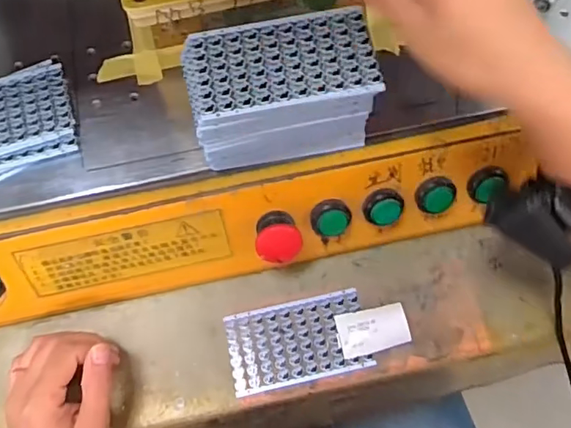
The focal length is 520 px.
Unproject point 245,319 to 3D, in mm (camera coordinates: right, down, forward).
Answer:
(-33, 88, 435)

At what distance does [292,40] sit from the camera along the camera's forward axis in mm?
337

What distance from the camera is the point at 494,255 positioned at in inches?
17.80

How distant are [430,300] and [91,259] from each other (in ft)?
0.907

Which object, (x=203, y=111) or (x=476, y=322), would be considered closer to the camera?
(x=203, y=111)

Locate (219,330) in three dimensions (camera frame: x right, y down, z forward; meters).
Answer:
(-0.055, 0.097, 0.433)

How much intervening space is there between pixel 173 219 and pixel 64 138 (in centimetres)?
10.4

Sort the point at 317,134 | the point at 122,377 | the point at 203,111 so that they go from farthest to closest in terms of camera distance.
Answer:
the point at 122,377 > the point at 317,134 > the point at 203,111

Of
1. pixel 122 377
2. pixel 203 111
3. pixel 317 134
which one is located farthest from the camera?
pixel 122 377

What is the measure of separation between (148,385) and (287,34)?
28.9 cm

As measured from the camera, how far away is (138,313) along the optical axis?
0.439m

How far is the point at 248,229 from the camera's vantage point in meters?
0.409

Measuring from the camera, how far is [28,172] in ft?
1.284

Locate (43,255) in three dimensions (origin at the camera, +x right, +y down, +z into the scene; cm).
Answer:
(-18.1, 3.1, 39.1)

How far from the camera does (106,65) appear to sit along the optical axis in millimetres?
422

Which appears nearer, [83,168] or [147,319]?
[83,168]

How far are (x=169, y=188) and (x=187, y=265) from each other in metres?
0.070

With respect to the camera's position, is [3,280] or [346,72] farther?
[3,280]

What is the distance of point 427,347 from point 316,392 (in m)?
0.098

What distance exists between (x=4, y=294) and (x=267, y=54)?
28.0 cm

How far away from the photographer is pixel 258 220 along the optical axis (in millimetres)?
405

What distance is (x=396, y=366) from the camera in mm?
424

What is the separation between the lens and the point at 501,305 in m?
0.434
